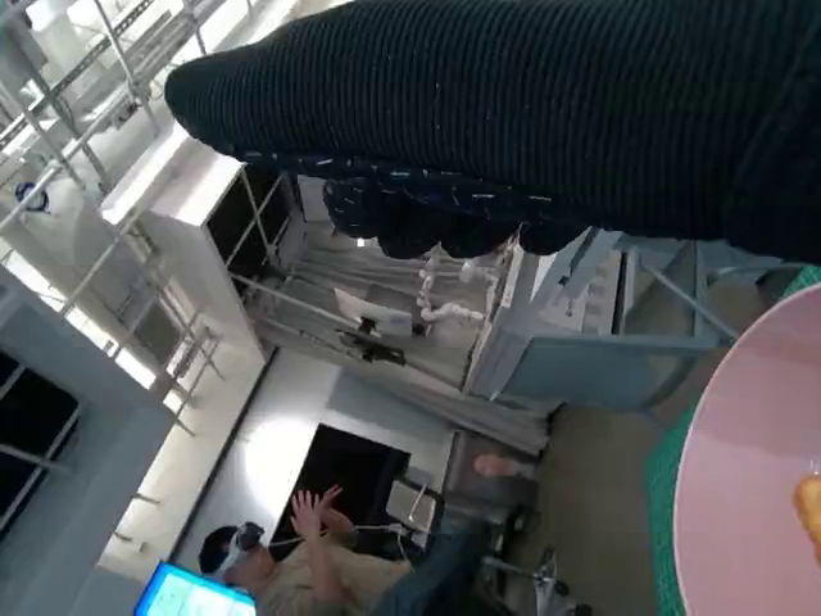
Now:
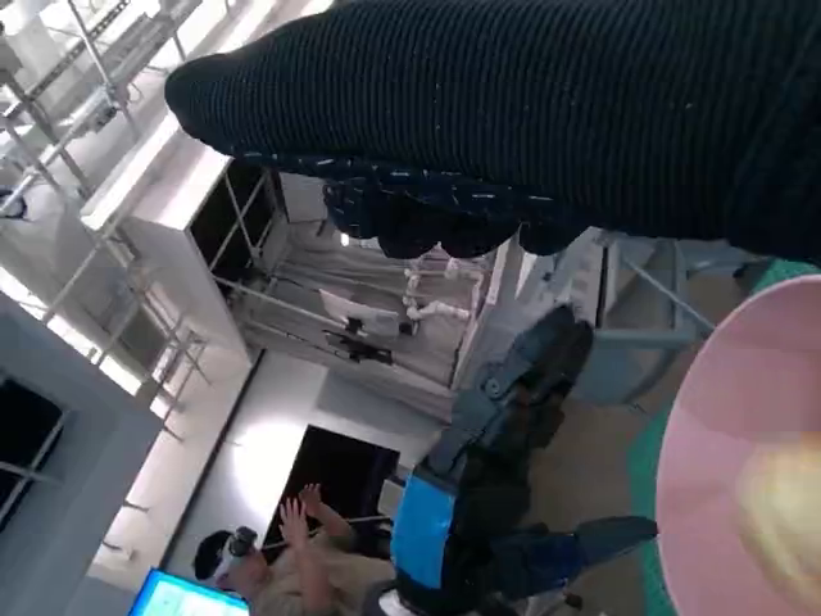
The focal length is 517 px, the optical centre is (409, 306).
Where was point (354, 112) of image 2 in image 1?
moved
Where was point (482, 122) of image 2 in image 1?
moved
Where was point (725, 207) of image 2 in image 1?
on the gripper
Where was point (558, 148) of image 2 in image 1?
on the gripper
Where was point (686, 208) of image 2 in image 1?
on the gripper
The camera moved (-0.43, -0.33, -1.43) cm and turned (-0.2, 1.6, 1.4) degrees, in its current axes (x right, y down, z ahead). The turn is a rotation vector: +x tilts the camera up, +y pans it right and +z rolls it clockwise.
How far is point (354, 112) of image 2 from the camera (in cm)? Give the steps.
In image 1: it moved, so can't triangulate
Estimated depth ~ 8.6 cm
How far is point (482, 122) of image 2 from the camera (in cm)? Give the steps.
In image 1: it moved, so can't triangulate
Estimated depth ~ 8.2 cm
